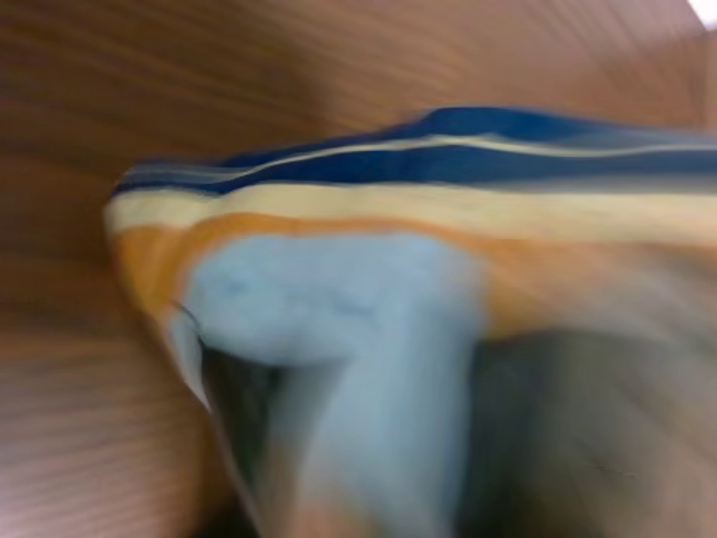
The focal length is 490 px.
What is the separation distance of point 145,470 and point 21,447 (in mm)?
34

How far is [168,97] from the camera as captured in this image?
0.153 meters

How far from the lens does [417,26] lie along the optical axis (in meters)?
0.232

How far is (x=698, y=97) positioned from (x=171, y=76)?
632 millimetres

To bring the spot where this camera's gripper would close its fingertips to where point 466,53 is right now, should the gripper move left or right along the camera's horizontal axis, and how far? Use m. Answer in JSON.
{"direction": "right", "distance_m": 0.056}

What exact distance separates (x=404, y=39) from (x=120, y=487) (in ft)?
0.693

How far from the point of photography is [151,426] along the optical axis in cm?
14.7

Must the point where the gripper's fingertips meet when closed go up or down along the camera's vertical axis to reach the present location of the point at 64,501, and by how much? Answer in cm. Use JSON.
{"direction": "down", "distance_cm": 2.8}

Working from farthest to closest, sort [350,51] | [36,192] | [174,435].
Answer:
[350,51]
[174,435]
[36,192]

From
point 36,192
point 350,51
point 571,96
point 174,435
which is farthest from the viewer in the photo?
point 571,96

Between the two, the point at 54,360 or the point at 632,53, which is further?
the point at 632,53

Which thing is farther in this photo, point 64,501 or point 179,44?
point 179,44

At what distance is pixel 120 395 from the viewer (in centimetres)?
14.2

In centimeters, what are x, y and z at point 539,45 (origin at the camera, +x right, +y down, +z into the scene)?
(11.9, -14.6, 31.2)

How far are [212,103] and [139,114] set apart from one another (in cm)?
2.5

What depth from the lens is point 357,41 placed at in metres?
0.206

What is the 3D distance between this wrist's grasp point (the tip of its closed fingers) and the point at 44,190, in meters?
0.108

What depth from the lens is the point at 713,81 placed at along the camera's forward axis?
0.576 metres

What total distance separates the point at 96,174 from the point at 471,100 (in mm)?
193

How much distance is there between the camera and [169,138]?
0.501ft

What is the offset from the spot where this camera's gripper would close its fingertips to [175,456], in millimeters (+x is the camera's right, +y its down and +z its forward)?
(-59, 24, 57)

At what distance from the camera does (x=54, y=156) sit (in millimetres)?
132

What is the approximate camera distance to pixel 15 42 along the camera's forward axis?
0.127m

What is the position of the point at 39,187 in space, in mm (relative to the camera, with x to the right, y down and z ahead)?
(-85, -22, 130)

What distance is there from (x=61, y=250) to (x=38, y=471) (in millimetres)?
59

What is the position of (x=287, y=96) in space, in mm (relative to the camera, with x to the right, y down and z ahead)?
(-26, -65, 182)
